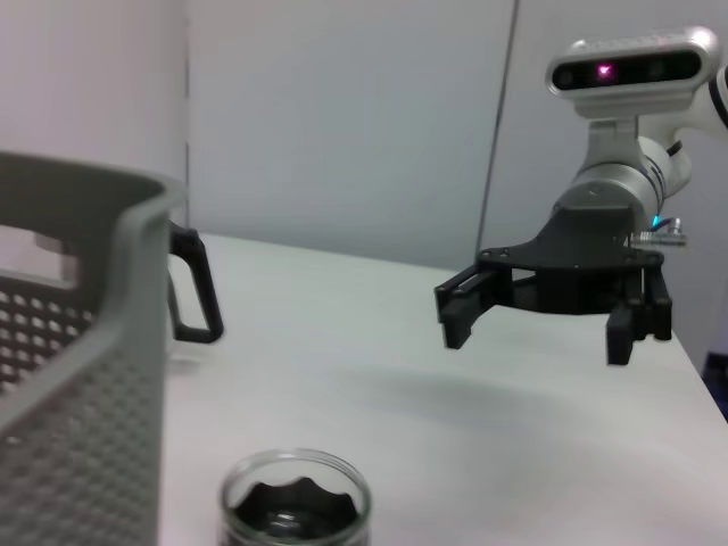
camera depth of pixel [563, 108]	81.3 cm
pixel [411, 372] vs pixel [217, 439] nearer	pixel [217, 439]
larger camera distance pixel [594, 209] or pixel [135, 41]	pixel [135, 41]
farther object (pixel [559, 158] | pixel [582, 256])	pixel [559, 158]
